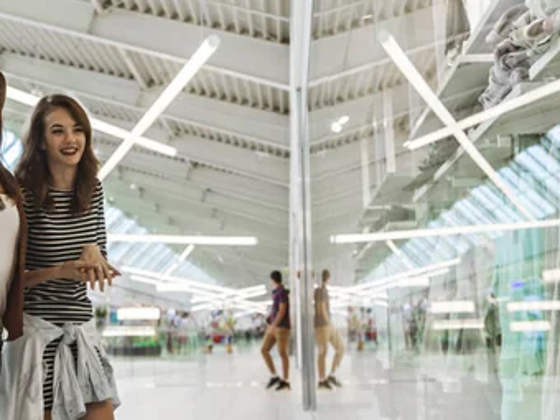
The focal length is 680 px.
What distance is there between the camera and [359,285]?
3.18 m

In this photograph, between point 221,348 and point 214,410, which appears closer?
point 214,410

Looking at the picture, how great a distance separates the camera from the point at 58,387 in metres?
1.30

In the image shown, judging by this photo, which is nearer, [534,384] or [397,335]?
[534,384]

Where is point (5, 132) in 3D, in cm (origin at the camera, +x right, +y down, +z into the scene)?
(-54, -15, 131)

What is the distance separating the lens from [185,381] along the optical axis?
24.7 ft

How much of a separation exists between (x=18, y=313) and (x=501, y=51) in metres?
0.98

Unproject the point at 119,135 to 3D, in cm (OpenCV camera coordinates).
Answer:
(-154, -71, 646)

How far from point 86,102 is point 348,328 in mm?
5253

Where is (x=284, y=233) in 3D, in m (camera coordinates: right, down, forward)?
(0.07, 0.43, 12.55)

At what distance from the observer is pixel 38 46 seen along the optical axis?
7201 millimetres

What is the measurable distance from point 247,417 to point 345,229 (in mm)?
2027

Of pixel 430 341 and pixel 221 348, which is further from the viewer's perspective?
pixel 221 348

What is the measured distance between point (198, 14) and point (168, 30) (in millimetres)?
346

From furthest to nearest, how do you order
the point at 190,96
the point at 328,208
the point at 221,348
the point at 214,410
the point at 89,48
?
the point at 221,348 > the point at 190,96 > the point at 89,48 > the point at 214,410 > the point at 328,208

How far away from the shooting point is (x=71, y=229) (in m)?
1.36

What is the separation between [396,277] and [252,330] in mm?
9102

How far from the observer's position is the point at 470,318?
1401 mm

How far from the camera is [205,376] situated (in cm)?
811

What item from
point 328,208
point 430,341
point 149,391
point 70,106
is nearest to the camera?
point 70,106

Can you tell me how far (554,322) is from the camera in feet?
3.06

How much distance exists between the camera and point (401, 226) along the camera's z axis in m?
2.10

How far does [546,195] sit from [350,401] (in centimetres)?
265
